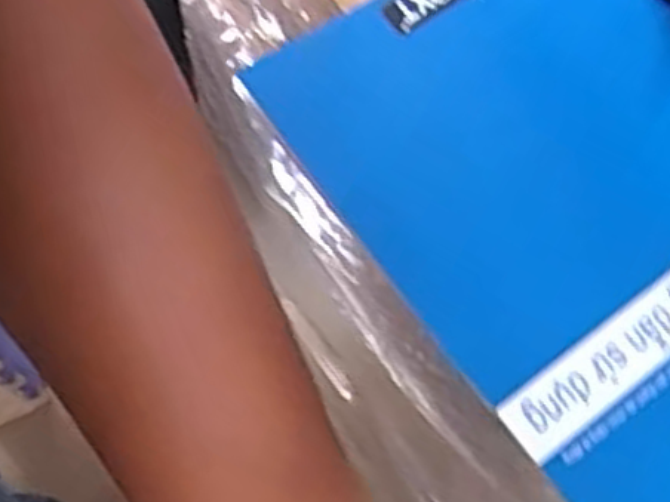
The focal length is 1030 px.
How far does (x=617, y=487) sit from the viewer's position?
10.95 inches

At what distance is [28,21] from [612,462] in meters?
0.203

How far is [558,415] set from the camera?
284 millimetres

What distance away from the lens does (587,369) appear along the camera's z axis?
28.9cm

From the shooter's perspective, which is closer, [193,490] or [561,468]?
[193,490]

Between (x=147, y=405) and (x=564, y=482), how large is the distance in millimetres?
114

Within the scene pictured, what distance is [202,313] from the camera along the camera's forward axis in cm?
27.2

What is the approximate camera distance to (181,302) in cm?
27.1

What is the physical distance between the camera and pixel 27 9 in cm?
28.9

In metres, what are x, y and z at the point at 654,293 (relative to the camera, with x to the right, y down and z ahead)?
(0.094, 0.013, 0.298)

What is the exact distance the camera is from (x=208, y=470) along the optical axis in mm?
250

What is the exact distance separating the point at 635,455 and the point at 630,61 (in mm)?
125

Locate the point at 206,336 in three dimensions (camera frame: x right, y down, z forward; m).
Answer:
(-0.033, 0.022, 0.268)

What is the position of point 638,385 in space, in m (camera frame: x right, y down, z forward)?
(0.086, 0.038, 0.288)

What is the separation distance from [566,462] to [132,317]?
0.123 meters

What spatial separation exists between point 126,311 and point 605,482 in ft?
0.448

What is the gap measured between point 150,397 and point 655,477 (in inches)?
5.44

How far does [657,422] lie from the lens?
285 millimetres
